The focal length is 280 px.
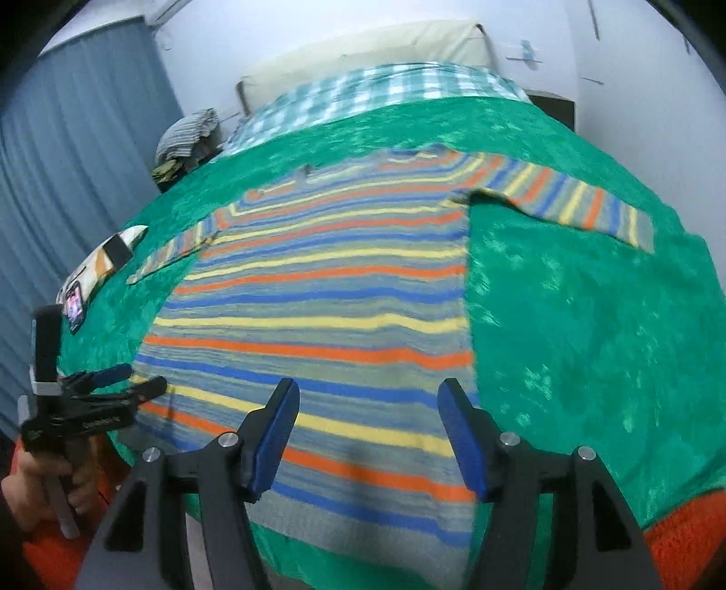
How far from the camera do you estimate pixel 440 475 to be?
130mm

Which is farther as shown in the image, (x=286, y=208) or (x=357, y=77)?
(x=357, y=77)

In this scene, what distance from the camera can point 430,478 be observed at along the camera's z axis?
13.1 cm

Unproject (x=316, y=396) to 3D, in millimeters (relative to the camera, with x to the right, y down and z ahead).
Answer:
(-33, 57, 179)

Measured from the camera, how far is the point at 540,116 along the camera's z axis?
0.50 m

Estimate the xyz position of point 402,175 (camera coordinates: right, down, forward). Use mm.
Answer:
(51, -192, 361)

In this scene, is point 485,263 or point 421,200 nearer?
point 485,263

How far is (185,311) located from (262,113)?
5.802 ft

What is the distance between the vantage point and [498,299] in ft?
0.63

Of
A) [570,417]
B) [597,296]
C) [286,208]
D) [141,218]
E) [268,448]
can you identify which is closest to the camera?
[268,448]

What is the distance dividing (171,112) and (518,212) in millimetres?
2868

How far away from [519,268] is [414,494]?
0.19m

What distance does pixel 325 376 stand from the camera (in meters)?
0.19

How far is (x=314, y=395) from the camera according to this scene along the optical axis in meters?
0.18

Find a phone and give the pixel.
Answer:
(75, 305)

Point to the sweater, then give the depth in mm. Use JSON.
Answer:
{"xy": [317, 317], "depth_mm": 222}

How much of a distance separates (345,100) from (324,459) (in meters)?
1.51

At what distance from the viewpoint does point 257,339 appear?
0.22 m

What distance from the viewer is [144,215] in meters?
0.87
